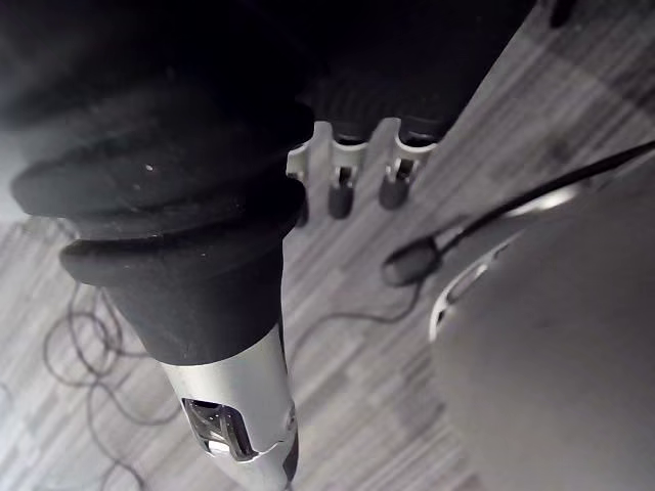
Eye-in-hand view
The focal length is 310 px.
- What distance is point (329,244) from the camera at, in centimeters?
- Approximately 64 centimeters.
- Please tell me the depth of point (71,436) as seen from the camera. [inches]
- Approximately 33 inches.
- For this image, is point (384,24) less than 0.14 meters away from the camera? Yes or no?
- Yes.
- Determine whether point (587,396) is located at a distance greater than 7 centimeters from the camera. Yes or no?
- Yes.
